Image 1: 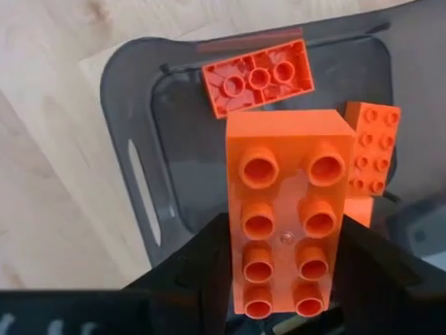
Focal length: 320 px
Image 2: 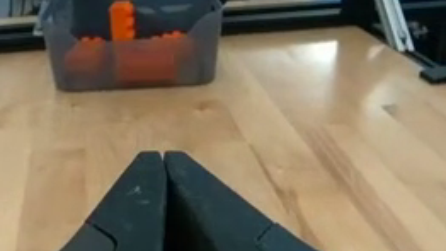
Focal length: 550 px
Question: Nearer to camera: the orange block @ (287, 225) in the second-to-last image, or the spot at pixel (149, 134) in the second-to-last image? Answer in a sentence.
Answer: The orange block @ (287, 225) in the second-to-last image is the nearer one.

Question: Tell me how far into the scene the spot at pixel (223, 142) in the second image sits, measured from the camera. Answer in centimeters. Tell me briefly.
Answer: Roughly 49.2 centimeters from the viewpoint.

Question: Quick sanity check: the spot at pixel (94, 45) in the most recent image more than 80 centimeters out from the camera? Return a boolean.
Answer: false

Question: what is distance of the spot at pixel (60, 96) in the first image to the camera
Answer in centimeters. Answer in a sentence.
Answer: That's 20.3 centimeters.

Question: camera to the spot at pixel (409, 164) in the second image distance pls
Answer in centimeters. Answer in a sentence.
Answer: I'd say 46.6 centimeters.

